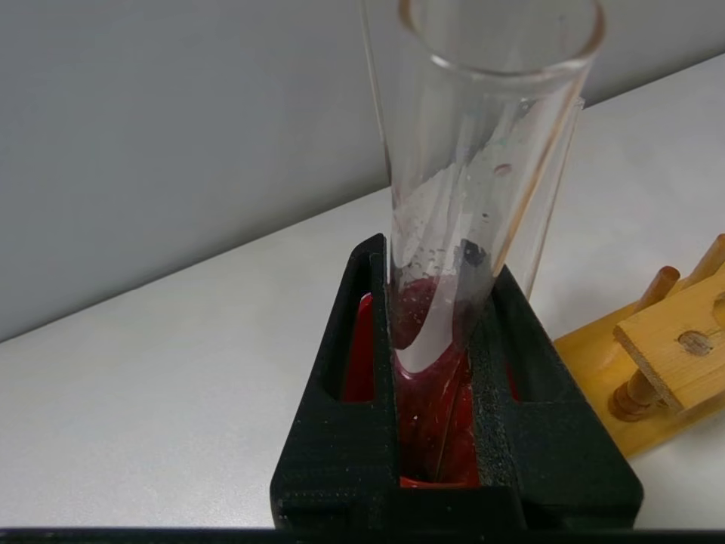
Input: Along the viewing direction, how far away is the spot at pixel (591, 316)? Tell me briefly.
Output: Around 266 millimeters.
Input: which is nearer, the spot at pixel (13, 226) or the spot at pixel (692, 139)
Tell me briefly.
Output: The spot at pixel (13, 226) is in front.
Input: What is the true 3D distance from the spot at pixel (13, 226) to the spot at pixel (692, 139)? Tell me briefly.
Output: Close to 427 millimeters.
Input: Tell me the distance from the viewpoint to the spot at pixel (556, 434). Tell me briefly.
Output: Roughly 73 millimeters from the viewpoint.
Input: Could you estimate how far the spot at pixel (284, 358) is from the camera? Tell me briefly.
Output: It's about 285 millimeters away.
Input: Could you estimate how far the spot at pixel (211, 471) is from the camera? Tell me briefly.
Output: That's 255 millimeters.
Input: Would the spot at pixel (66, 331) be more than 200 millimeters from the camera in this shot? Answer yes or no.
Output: yes
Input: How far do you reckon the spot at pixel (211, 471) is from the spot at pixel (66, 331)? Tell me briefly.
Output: Roughly 147 millimeters in a straight line.
